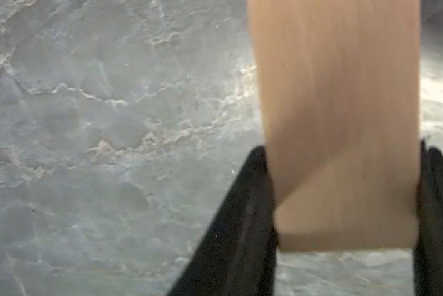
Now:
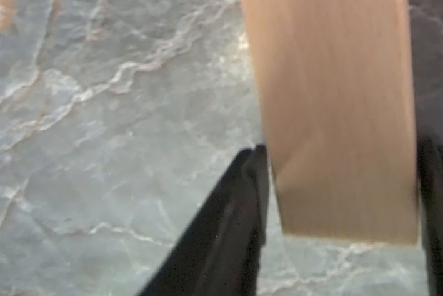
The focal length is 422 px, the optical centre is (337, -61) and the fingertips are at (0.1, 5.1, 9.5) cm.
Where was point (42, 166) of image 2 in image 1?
[25, 35]
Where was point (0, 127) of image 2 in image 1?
[1, 5]
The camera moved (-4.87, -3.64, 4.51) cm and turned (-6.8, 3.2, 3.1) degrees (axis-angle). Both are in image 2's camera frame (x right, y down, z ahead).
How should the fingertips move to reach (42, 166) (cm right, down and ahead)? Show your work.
In image 1: (25, 35)
Lens distortion: small
Corrected for the turn = (25, 35) rotated by (6.8, -3.2, -3.1) degrees = (-1, 4)
Parallax in y = 4 - 166 = -162 px
Pixels from centre = 4 - (-61) = 65 px
Depth = (focal length * move down - pixels from centre * move ahead) / parallax = (422 * (-3.64) - 65 * 4.51) / (-162) = (-1536.08 - 293.15) / (-162) = -1829.23 / (-162) = 11.3 cm
Right of the camera ≈ -7.9 cm
Down from the camera ≈ 5.7 cm
Offset = (right, down, depth) - fingertips = (-7.9, 5.7, 11.3) - (0.1, 5.1, 9.5) = (-8.0, 0.6, 1.8) cm
Between the fingers? no
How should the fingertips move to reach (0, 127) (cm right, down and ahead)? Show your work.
In image 1: (1, 5)
Lens distortion: small
Corrected for the turn = (1, 5) rotated by (6.8, -3.2, -3.1) degrees = (-31, -24)
Parallax in y = -24 - 127 = -151 px
Pixels from centre = -24 - (-61) = 37 px
Depth = (focal length * move down - pixels from centre * move ahead) / parallax = (422 * (-3.64) - 37 * 4.51) / (-151) = (-1536.08 - 166.87) / (-151) = -1702.95 / (-151) = 11.3 cm
Right of the camera ≈ -9.1 cm
Down from the camera ≈ 4.7 cm
Offset = (right, down, depth) - fingertips = (-9.1, 4.7, 11.3) - (0.1, 5.1, 9.5) = (-9.2, -0.4, 1.8) cm
Between the fingers? no
